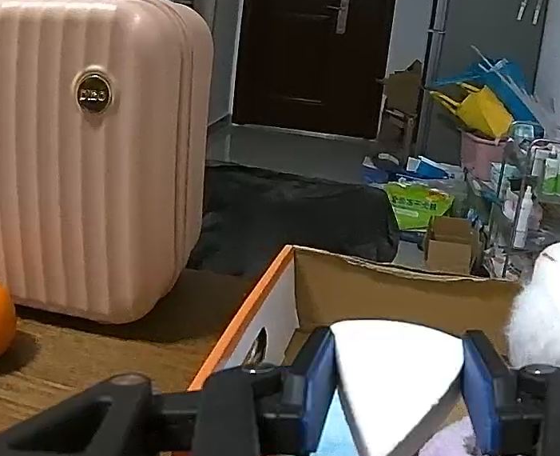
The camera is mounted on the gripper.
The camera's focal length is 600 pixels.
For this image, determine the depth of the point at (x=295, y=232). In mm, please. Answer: 1226 mm or so.
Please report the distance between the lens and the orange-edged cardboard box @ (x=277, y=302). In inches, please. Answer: 16 in.
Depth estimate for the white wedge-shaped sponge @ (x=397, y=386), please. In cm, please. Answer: About 13 cm.
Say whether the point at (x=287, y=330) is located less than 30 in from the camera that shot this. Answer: yes
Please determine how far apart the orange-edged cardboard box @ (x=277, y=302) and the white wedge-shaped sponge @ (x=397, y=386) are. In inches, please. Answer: I'd say 11 in.
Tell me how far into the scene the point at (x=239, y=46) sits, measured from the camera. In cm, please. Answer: Its depth is about 462 cm.
